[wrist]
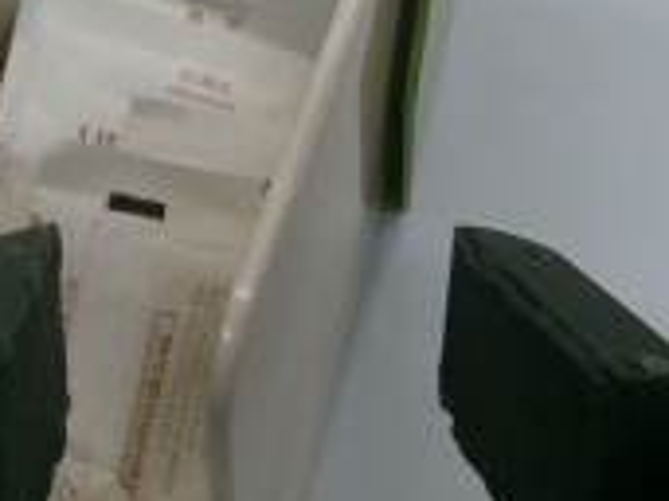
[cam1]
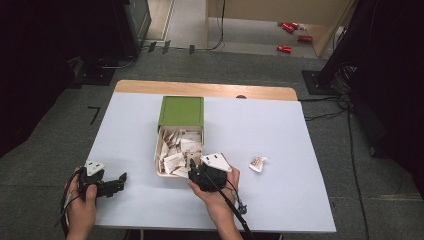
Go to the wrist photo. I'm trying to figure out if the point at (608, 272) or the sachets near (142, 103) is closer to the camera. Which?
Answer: The sachets near (142, 103).
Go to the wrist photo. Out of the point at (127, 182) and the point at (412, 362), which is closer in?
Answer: The point at (127, 182).
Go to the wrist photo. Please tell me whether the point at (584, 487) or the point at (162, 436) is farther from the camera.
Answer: The point at (162, 436).
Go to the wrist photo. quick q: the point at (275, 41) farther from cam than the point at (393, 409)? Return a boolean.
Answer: False
